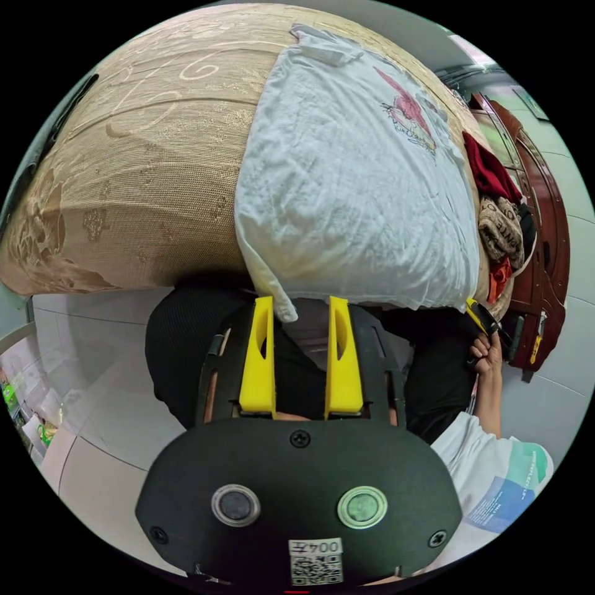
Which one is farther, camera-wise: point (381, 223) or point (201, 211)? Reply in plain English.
Of point (381, 223) and point (201, 211), the one with the larger depth is point (381, 223).
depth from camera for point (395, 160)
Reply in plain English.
Point (395, 160) has a depth from the camera of 0.166 m.
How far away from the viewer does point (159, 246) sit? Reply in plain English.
From the lens, point (159, 246) is about 0.119 m away.
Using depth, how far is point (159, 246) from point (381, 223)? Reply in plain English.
Straight-line distance, point (159, 246) to point (381, 223): 0.219 m.
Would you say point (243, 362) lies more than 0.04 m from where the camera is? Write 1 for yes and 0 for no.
1
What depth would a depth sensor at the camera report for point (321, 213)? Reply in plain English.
In this image, the depth of point (321, 213) is roughly 0.140 m.
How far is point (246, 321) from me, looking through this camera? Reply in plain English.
From the viewpoint of this photo, point (246, 321) is 0.098 m away.
